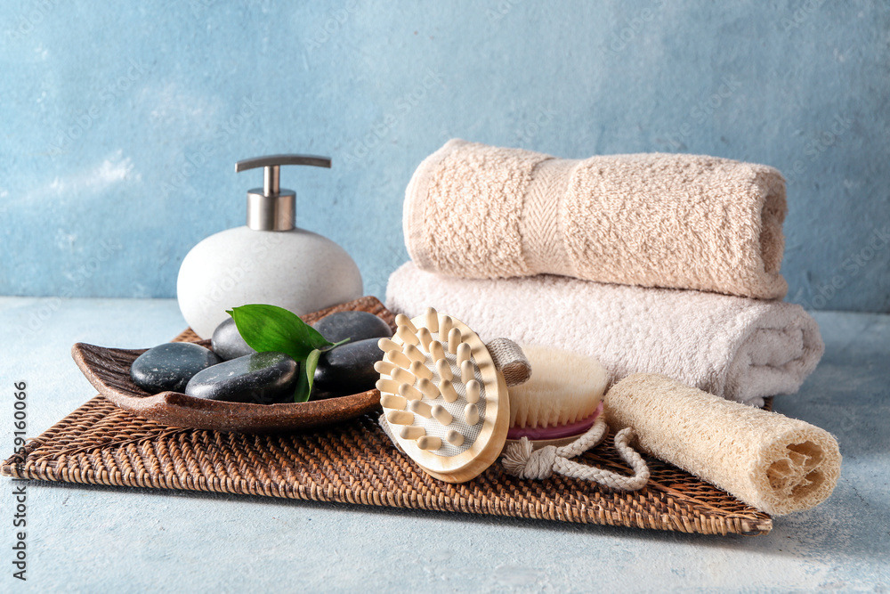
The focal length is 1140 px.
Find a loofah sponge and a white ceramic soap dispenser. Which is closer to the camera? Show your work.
Loofah sponge: pixel (728, 443), depth: about 63.6 cm
White ceramic soap dispenser: pixel (265, 258), depth: about 91.4 cm
Compare the depths: 63.6 < 91.4
Closer: loofah sponge
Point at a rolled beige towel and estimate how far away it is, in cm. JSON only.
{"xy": [632, 326], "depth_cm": 80.6}
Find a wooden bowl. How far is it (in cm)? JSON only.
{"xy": [221, 411], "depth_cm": 67.1}
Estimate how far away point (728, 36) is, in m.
1.058
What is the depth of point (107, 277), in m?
1.170
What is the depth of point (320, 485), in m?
0.658
